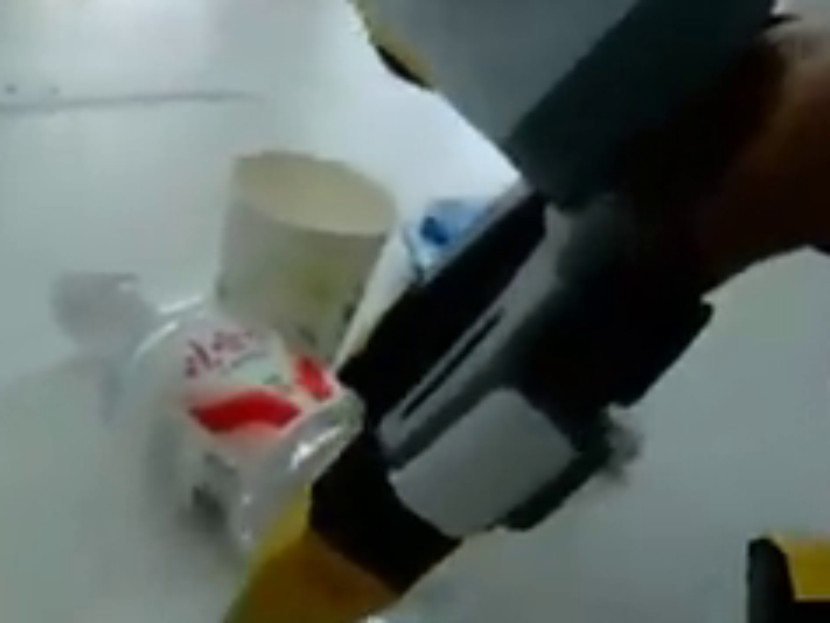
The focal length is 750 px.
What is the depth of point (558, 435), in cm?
11.5
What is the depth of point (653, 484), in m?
0.30
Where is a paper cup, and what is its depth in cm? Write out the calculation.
Position in the image: (292, 285)
Edge pixels: (228, 217), (369, 278)
Span in the image = sqrt((369 - 228)**2 + (278 - 217)**2) = 154 px
Real span ~ 5.5 cm
Distance = focal length * real span / span in the image = 750 * 5.5 / 154 = 26.8 cm
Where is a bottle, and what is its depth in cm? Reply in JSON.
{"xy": [236, 418], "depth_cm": 19.7}
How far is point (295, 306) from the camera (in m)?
0.27
